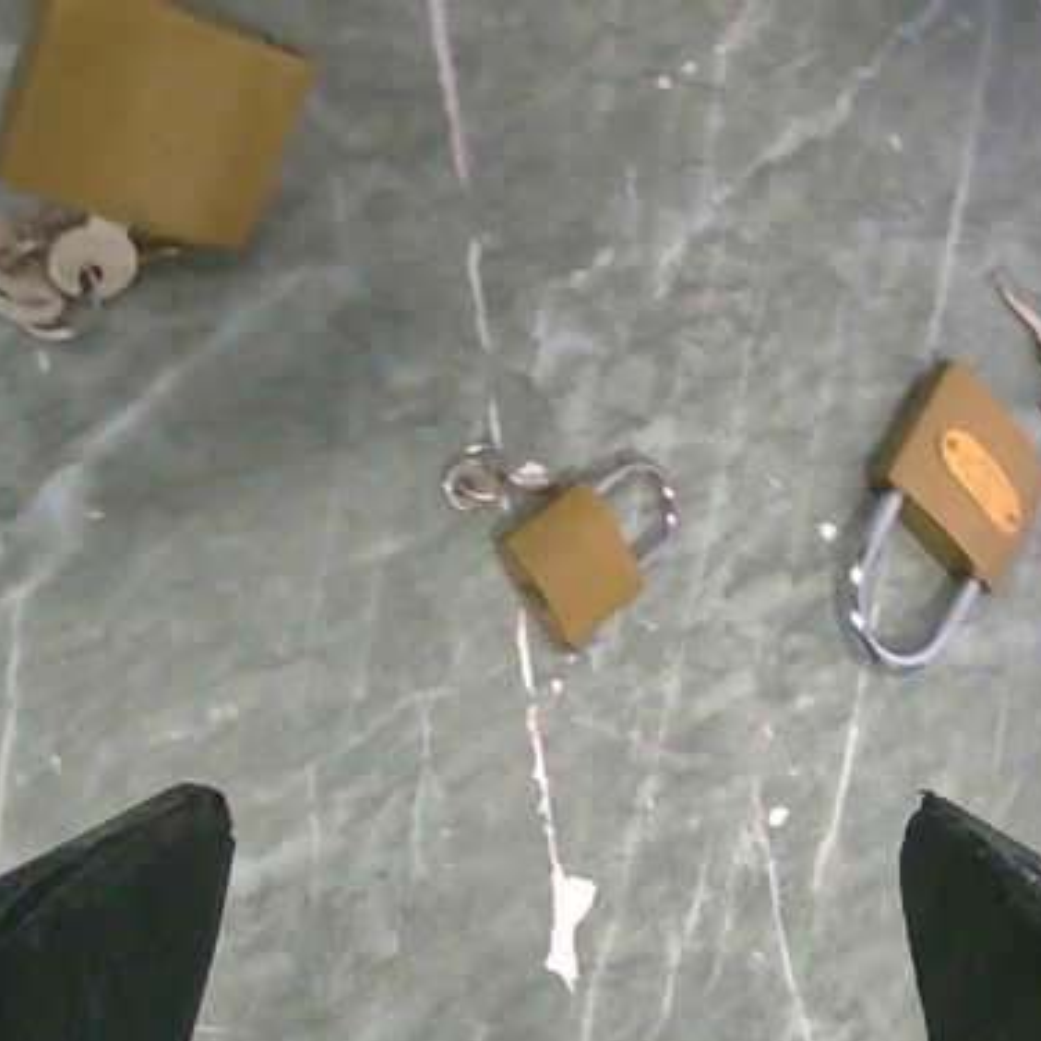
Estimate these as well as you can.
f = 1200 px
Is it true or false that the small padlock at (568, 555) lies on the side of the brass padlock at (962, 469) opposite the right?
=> true
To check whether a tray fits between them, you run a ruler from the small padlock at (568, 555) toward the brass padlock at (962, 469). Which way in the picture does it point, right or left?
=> right
